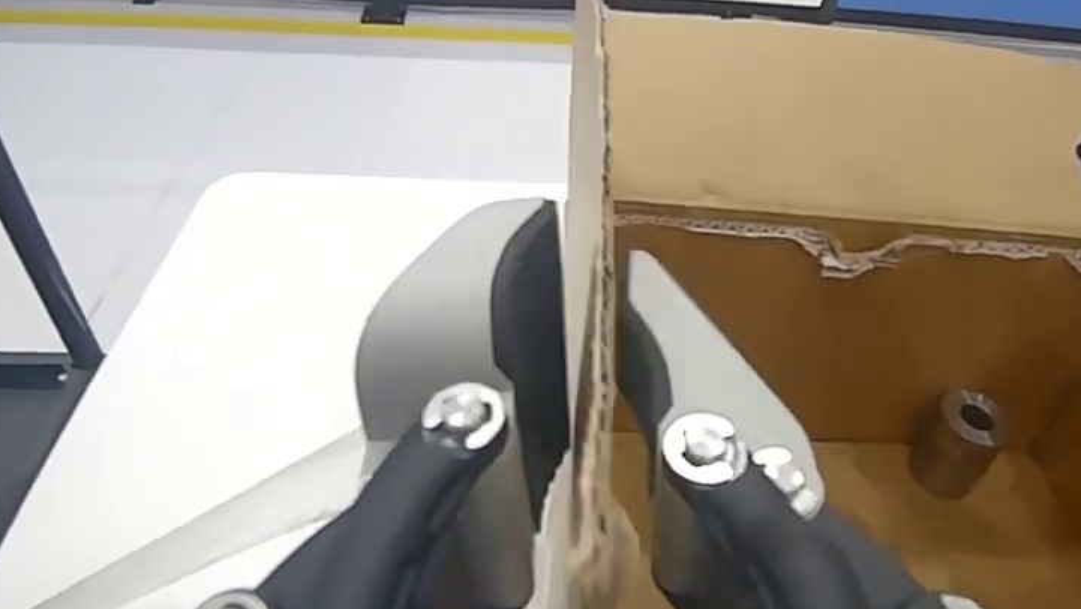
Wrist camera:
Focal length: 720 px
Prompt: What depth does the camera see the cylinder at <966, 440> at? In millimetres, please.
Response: 355 millimetres

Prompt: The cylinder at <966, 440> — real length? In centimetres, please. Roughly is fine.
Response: 6 centimetres

